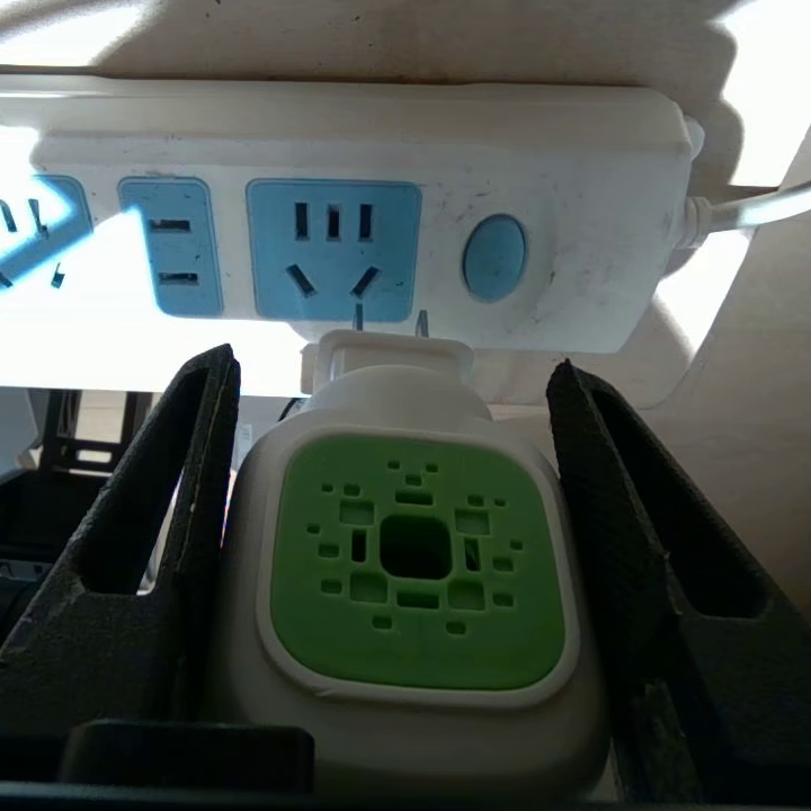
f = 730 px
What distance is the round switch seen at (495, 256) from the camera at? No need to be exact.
15 cm.
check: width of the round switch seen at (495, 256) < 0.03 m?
Yes.
